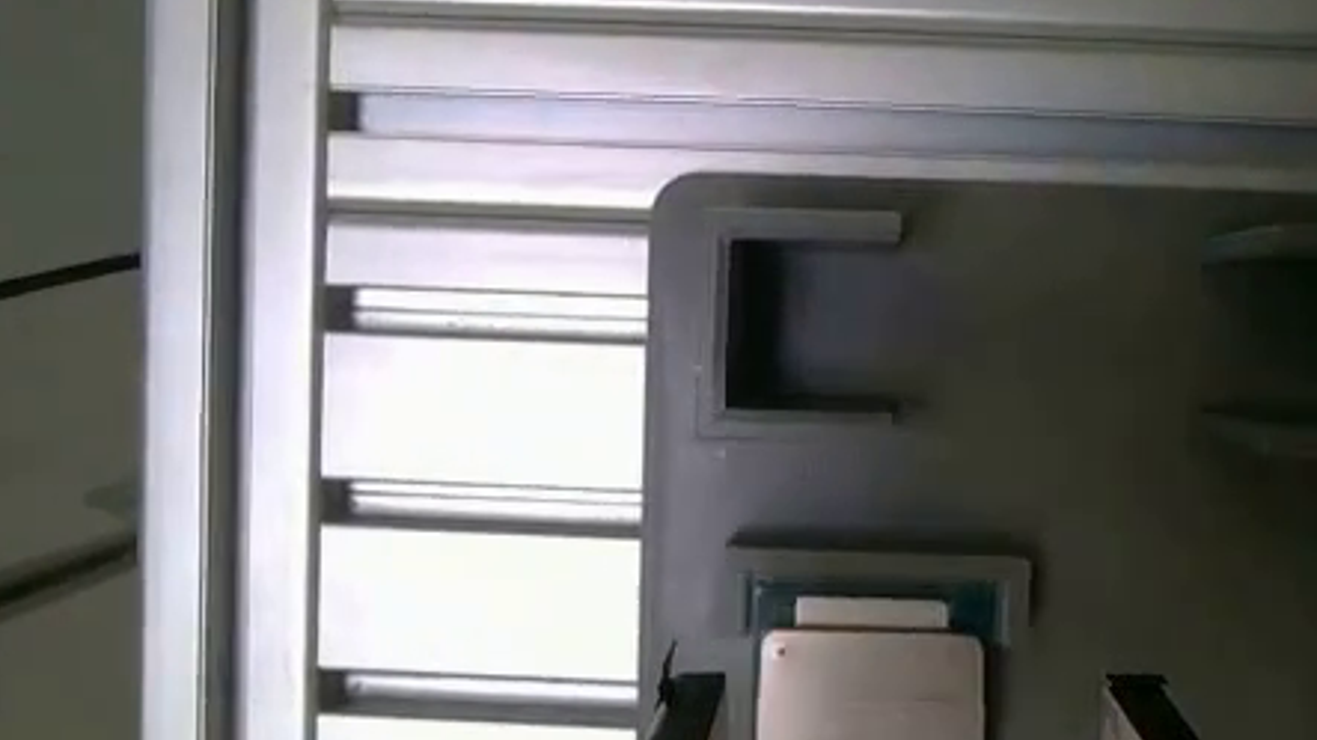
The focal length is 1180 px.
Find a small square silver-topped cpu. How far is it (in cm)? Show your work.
Pixel: (869, 714)
Edges: (756, 729), (982, 729)
Size in pixels = 982 − 756 = 226 px
Physical size ≈ 4.2 cm
Depth = focal length × physical size ÷ size in pixels = 1180 × 4.2 ÷ 226 = 21.9 cm
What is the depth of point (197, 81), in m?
0.23
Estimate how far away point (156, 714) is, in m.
0.24
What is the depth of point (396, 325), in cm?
24.0
